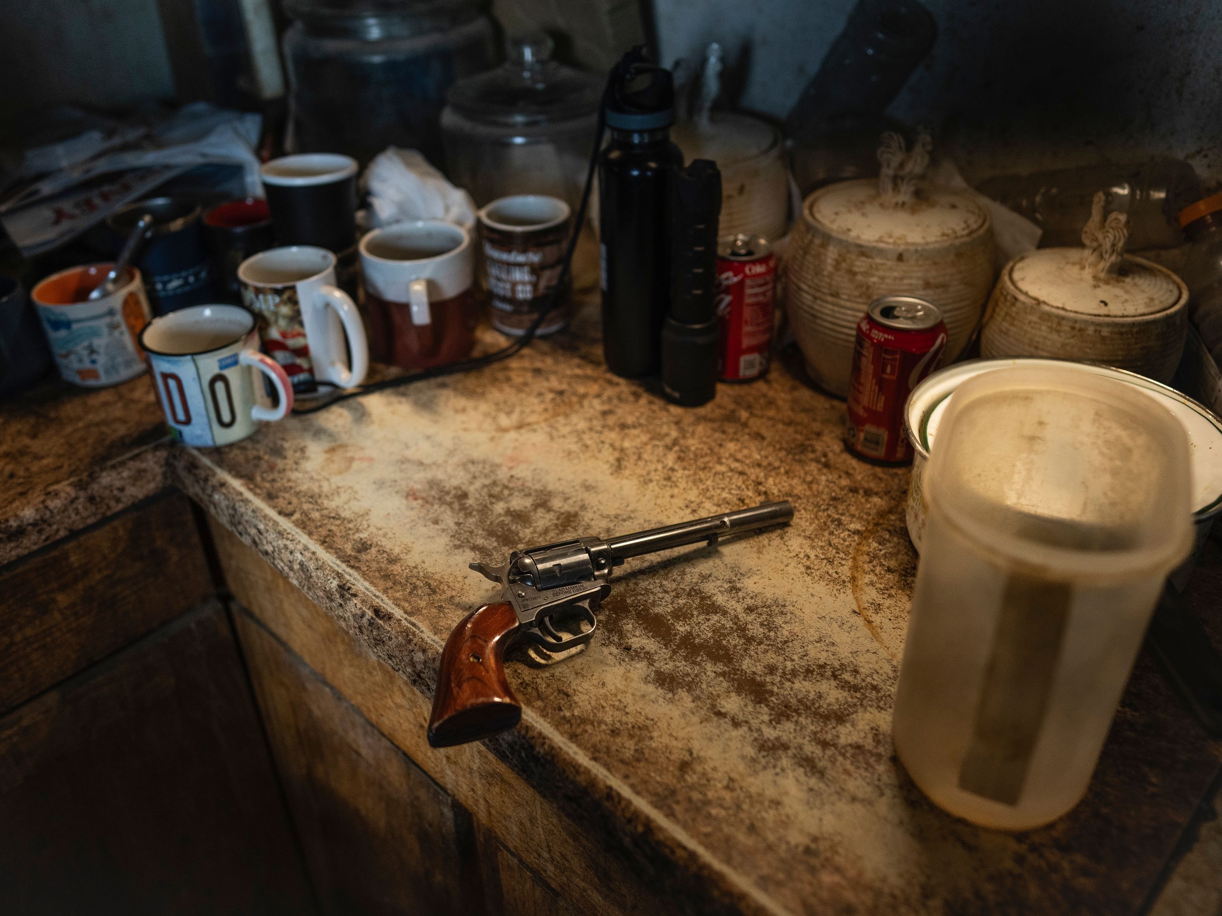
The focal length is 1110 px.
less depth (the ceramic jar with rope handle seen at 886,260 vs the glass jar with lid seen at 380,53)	the ceramic jar with rope handle
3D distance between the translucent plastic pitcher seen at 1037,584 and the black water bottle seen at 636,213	44 cm
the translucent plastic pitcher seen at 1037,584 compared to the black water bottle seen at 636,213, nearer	the translucent plastic pitcher
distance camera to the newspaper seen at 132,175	107 cm
